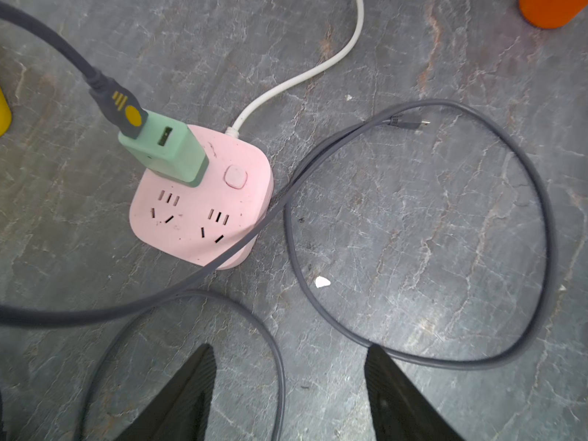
The estimated depth of the point at (481, 278) from the camera is 8.2 inches.
The depth of the point at (483, 251) is 8.4 inches.
The depth at the point at (222, 255) is 7.0 inches.
The z-distance from the camera to the point at (415, 404) is 2.6 inches.
The point at (35, 307) has a depth from the camera of 7.8 inches.
The depth of the point at (126, 291) is 7.9 inches.
Judging by eye, the point at (235, 205) is 7.3 inches from the camera.
